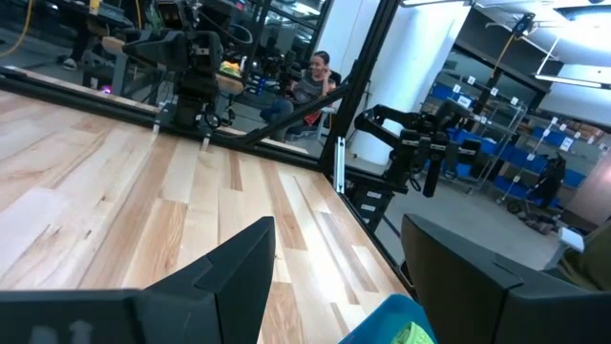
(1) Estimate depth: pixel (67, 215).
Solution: Roughly 34.3 cm
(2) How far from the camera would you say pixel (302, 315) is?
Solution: Roughly 33.1 cm
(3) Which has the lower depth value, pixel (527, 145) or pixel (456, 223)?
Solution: Pixel (456, 223)
